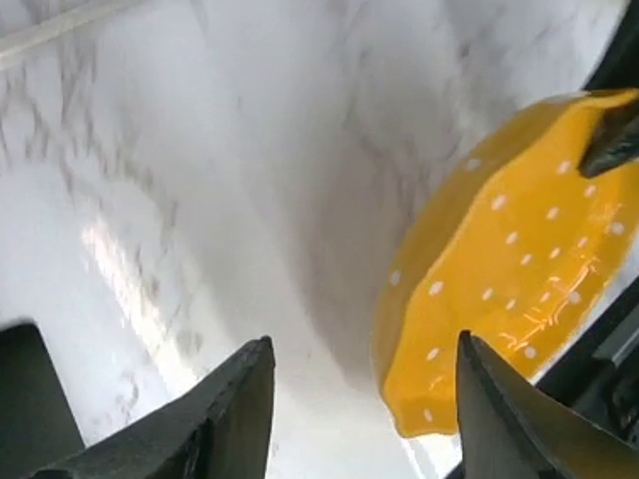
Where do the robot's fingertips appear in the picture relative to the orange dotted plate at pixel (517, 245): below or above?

Below.

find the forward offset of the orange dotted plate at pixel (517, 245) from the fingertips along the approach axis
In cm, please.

13.6 cm.

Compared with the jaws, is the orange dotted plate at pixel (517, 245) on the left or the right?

Right.

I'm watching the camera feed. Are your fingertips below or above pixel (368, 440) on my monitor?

Above.

